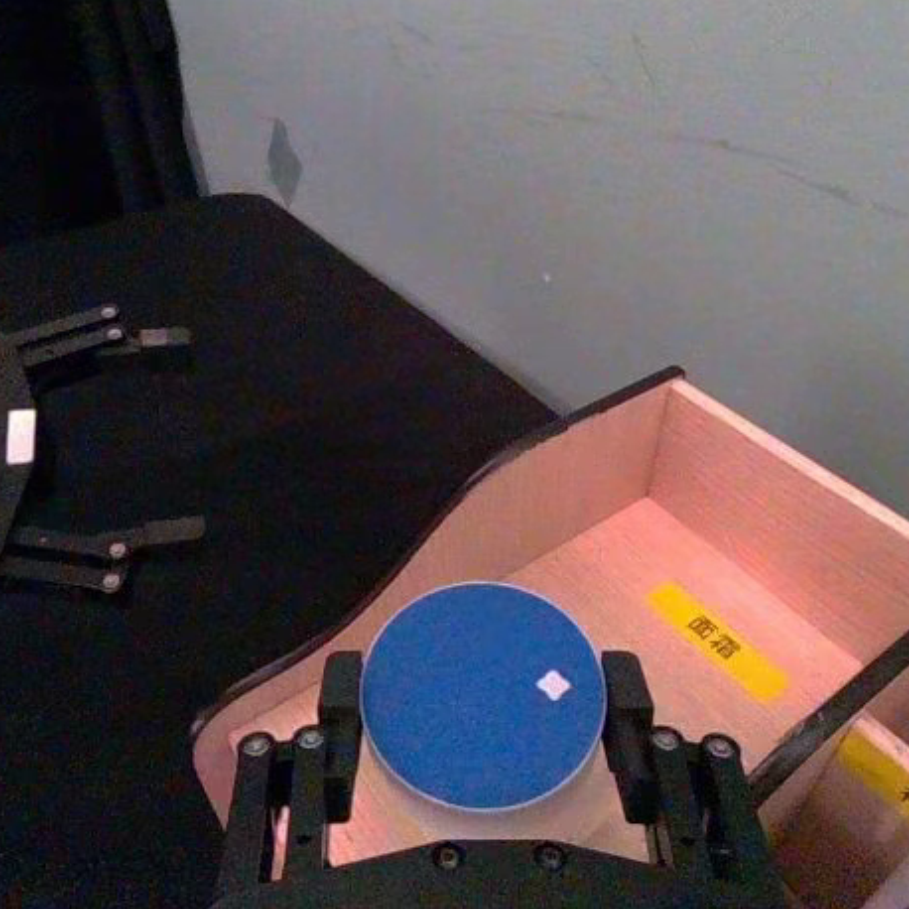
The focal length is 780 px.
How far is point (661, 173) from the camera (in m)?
0.347
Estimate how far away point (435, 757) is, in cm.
14.6
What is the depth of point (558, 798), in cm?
14.3
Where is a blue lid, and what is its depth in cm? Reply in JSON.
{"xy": [483, 697], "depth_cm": 15.1}
